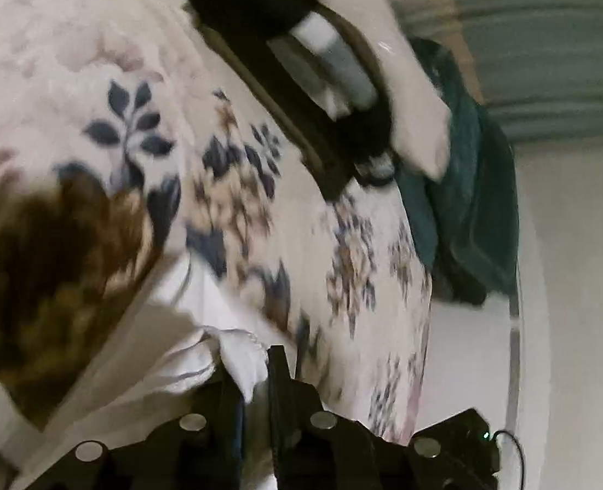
Where in the image can you see a dark green cloth?
Answer:
(x=467, y=202)
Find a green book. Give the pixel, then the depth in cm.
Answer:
no green book in this image
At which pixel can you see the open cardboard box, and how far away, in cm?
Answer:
no open cardboard box in this image
